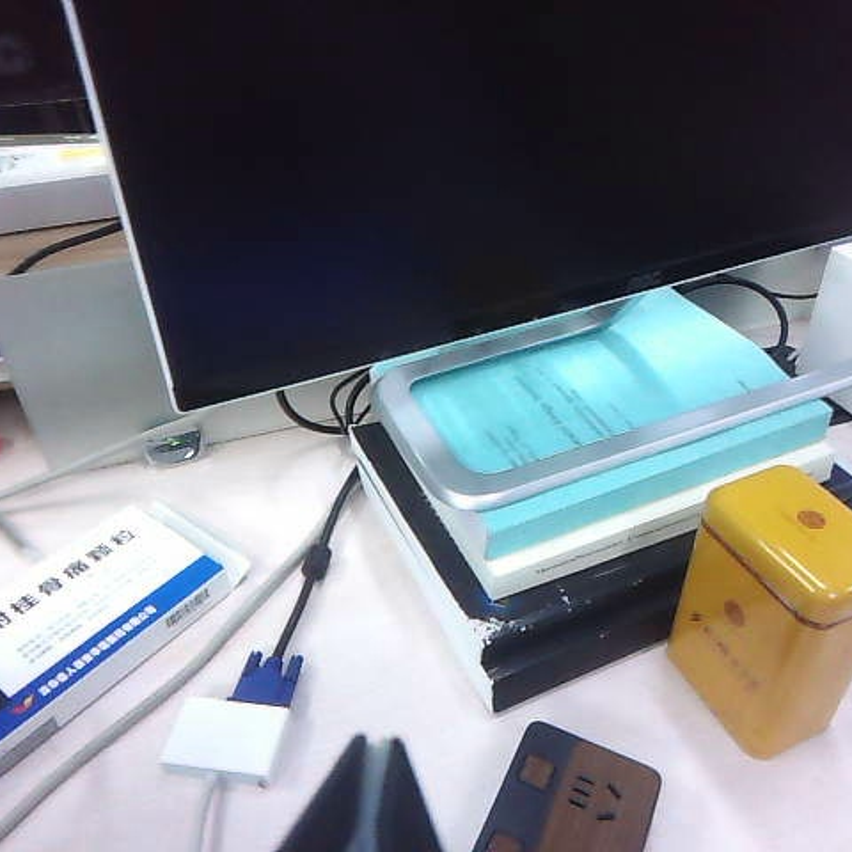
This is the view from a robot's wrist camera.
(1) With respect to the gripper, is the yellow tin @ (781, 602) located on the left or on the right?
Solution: Should be right.
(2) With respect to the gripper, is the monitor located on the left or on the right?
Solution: Should be right.
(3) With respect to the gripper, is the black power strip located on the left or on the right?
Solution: Should be right.
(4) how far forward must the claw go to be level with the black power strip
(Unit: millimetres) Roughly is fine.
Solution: Around 188 mm to go.
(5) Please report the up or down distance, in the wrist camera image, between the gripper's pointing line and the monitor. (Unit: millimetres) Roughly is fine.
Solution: The monitor is 6 mm up.
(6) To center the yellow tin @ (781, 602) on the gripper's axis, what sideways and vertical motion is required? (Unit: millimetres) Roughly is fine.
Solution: It's 157 mm right and 171 mm down.
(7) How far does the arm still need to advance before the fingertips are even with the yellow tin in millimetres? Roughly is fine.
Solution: Still 224 mm.
